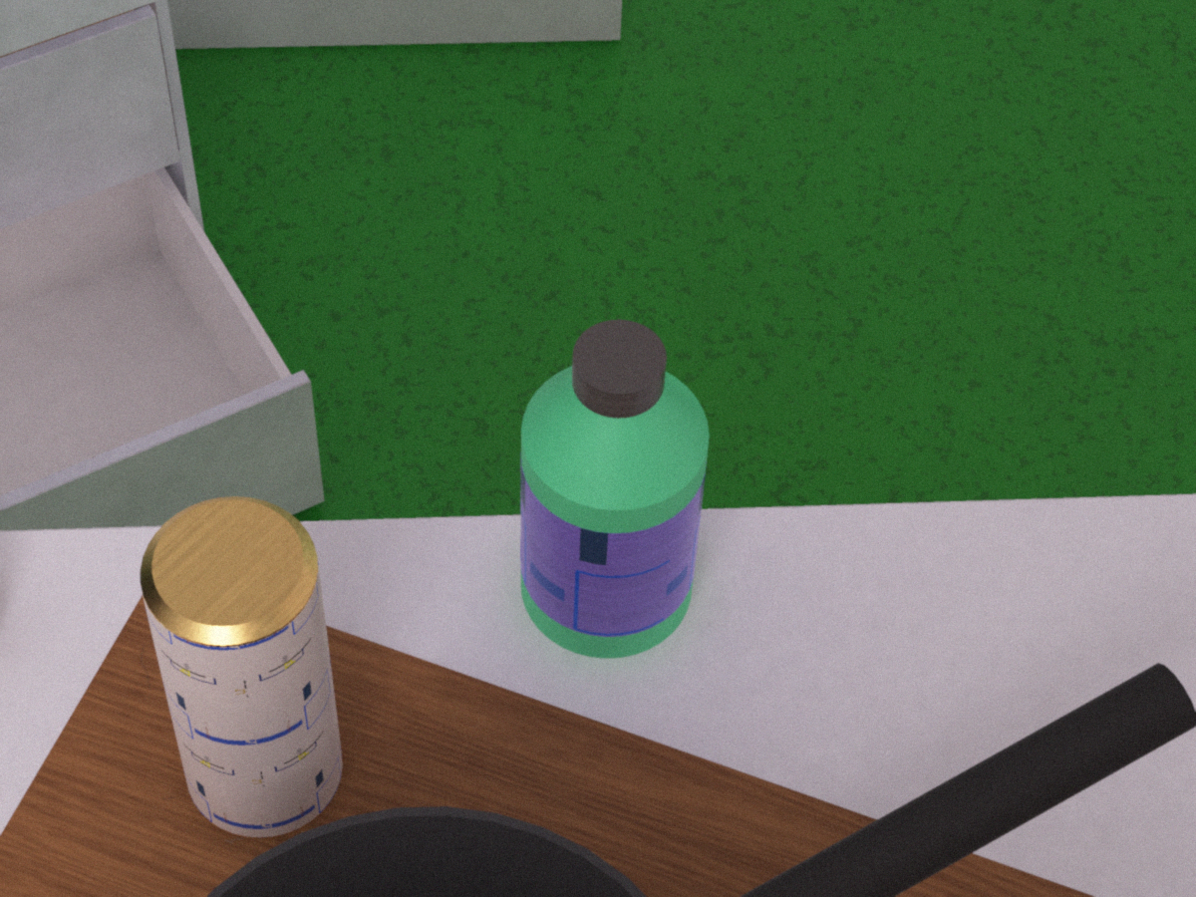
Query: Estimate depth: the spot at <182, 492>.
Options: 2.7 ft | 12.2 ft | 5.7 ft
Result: 5.7 ft
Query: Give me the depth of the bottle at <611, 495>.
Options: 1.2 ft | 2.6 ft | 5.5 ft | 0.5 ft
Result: 2.6 ft
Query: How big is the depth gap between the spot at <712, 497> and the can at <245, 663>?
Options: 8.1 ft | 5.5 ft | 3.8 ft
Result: 3.8 ft
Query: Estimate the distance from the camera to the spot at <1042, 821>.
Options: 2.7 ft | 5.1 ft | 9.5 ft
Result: 2.7 ft
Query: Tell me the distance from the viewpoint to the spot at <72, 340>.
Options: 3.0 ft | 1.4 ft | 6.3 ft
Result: 6.3 ft
